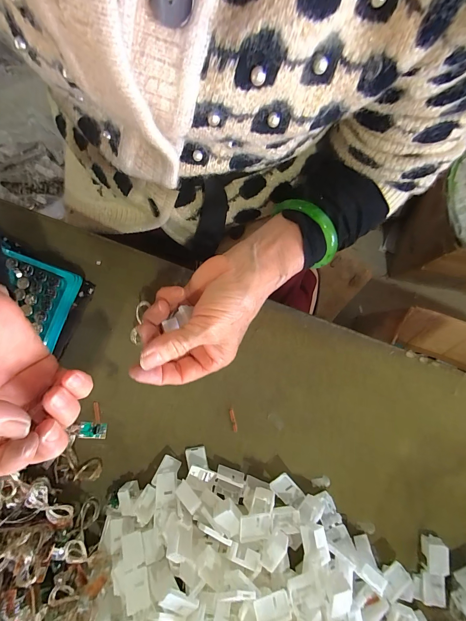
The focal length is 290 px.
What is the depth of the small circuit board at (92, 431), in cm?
21.1
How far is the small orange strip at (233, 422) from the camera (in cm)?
28.3
